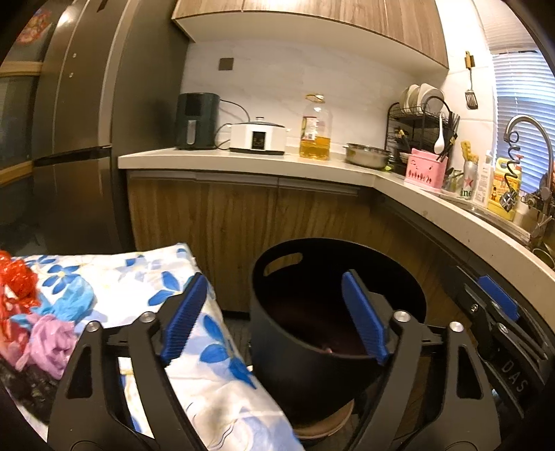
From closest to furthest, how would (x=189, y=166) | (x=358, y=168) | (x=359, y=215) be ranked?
(x=189, y=166), (x=359, y=215), (x=358, y=168)

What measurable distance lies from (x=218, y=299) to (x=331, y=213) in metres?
0.624

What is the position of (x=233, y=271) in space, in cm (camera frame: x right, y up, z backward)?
(-17.2, -20.6, -83.7)

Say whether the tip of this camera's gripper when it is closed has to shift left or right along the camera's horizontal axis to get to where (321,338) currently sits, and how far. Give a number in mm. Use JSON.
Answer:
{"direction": "right", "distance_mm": 85}

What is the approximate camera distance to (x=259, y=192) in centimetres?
72.2

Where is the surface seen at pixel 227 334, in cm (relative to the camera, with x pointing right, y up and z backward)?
(-6.7, -15.6, -25.7)

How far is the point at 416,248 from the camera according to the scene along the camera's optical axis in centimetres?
45.4

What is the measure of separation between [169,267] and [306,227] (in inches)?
20.83

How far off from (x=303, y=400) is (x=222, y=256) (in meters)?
0.676

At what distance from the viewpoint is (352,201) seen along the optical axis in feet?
2.414

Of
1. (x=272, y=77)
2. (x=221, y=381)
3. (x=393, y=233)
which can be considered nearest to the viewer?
(x=221, y=381)

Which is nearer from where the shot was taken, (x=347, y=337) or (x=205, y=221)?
(x=347, y=337)

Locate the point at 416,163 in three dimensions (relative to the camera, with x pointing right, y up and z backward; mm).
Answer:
(521, 210, -633)

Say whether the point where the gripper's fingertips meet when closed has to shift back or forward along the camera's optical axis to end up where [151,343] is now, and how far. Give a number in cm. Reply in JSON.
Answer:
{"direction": "back", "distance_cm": 7.2}

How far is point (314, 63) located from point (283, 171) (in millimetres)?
881

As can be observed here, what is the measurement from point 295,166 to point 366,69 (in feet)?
3.279

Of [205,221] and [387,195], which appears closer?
[387,195]

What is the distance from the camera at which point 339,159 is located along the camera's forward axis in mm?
1150

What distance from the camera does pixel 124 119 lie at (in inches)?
24.10

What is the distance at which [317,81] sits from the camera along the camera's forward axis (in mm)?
1052

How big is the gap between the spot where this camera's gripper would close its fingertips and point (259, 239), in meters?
0.657

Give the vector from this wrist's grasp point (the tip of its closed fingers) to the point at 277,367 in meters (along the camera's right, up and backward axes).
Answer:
(0.003, -0.118, -0.051)

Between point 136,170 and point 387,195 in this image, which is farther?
point 136,170

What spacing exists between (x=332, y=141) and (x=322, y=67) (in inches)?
18.94

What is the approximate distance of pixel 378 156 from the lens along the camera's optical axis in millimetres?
970

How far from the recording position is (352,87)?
3.472 ft

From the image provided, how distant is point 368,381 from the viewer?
0.500 feet
